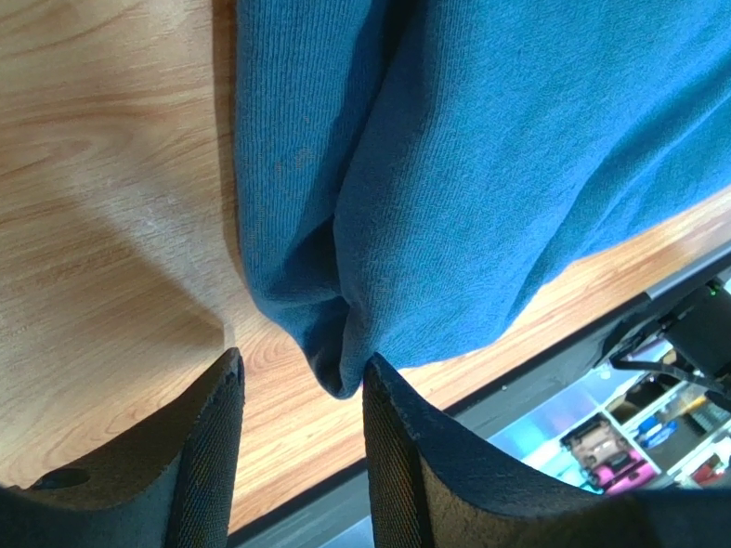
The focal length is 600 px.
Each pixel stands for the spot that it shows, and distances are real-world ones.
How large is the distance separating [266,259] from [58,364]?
0.047 meters

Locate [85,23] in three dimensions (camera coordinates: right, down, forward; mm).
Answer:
(-34, -31, 71)

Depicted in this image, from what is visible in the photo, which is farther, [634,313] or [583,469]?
[583,469]

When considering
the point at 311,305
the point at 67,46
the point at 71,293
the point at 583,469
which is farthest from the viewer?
the point at 583,469

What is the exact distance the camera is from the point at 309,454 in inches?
10.57

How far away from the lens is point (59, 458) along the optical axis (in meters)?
0.142

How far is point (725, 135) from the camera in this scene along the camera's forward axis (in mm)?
227

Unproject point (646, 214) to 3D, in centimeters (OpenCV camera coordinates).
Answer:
(10.7, -2.3, 24.4)

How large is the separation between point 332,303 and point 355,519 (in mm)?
339

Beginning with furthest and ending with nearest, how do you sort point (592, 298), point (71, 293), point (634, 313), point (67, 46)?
point (634, 313) > point (592, 298) > point (71, 293) > point (67, 46)

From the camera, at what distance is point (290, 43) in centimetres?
9.0

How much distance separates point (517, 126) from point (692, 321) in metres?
0.465

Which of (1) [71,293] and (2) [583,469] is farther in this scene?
(2) [583,469]

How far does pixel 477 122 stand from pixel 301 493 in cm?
25.6

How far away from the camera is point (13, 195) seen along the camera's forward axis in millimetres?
82

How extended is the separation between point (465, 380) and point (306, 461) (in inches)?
4.27

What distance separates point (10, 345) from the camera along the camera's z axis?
103 mm

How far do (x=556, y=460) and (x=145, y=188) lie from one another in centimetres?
428.2

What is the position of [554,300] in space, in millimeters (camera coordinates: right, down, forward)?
(95, 14, 318)

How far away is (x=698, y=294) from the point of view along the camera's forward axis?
52.5cm

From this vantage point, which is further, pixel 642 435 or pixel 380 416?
pixel 642 435

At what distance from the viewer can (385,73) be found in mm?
108

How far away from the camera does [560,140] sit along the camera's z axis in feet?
0.485
